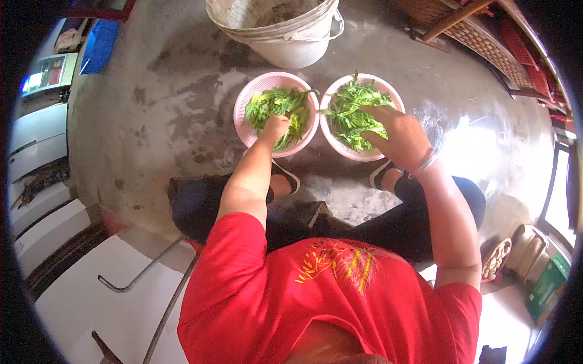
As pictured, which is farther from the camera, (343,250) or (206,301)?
(343,250)

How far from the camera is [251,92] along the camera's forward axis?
0.588 m

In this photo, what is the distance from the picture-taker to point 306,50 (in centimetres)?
42.8

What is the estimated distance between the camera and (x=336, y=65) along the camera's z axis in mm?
556

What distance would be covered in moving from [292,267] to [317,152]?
525 millimetres

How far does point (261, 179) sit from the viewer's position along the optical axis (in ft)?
1.211

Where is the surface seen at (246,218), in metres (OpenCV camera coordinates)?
(-0.073, 0.047, 0.272)

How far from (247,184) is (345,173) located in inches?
18.12

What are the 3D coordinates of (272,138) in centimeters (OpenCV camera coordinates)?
(-5.7, -12.1, 45.6)

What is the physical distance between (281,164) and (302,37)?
1.582 ft

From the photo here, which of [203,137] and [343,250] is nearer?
[343,250]

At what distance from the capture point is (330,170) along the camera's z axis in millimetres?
703

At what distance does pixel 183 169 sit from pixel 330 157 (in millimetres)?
694

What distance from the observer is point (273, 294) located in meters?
0.188

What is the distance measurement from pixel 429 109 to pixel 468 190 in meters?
0.473

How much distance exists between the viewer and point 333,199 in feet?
2.420

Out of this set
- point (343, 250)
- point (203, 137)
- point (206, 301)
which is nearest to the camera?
point (206, 301)

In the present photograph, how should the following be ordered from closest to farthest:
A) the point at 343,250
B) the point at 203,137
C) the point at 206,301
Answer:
the point at 206,301
the point at 343,250
the point at 203,137

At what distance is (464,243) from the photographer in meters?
0.187

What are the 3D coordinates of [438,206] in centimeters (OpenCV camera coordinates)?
(21.2, 2.9, 21.7)

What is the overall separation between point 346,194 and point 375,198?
0.119m

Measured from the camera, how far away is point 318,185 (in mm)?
732

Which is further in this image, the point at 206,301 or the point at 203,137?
the point at 203,137
